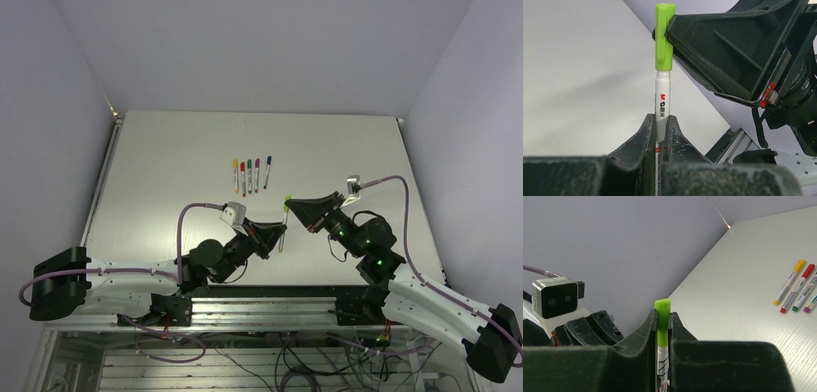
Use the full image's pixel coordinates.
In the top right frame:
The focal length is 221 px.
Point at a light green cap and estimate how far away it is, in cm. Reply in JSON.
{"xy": [663, 38], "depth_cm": 13.6}
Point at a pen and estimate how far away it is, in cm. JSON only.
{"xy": [663, 96], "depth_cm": 13.6}
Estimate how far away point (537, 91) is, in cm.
36.8
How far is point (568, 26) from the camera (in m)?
0.520
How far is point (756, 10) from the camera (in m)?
0.161
